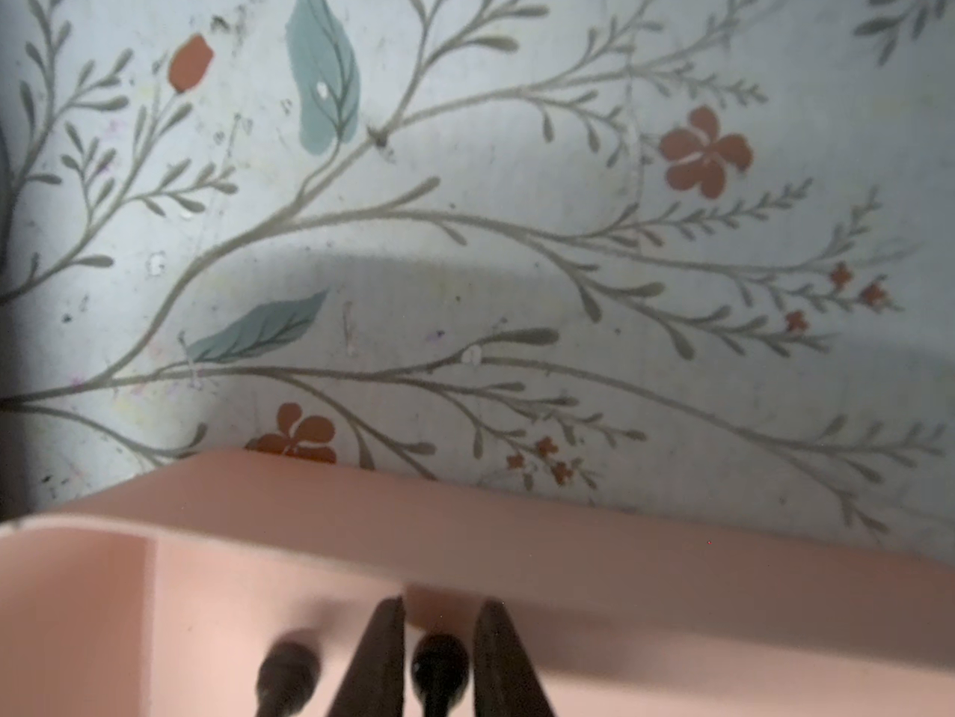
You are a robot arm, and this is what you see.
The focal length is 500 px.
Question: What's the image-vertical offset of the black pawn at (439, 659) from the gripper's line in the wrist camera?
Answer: down by 0.6 cm

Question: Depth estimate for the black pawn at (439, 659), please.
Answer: about 9.6 cm

